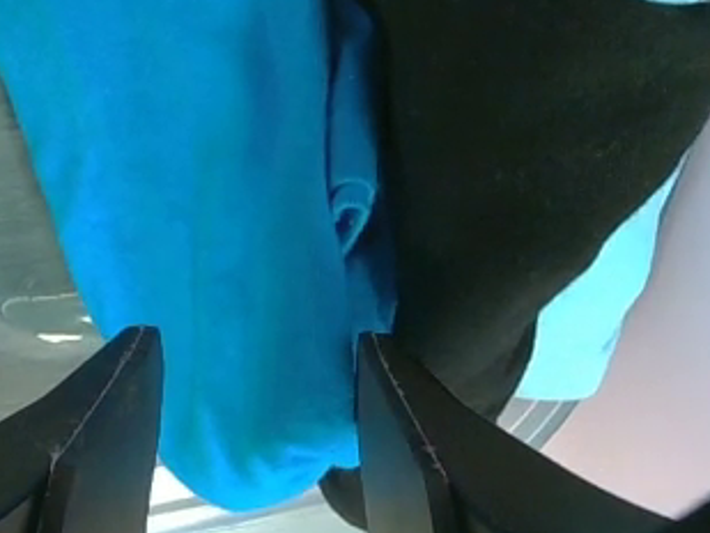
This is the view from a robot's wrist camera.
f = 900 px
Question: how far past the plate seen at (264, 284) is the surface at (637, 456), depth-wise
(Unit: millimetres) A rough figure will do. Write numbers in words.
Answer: not in view

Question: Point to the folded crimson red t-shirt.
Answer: not in view

Question: Where in the image can you see a black garment?
Answer: (520, 49)

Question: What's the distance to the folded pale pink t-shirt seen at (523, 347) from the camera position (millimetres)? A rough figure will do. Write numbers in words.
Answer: not in this picture

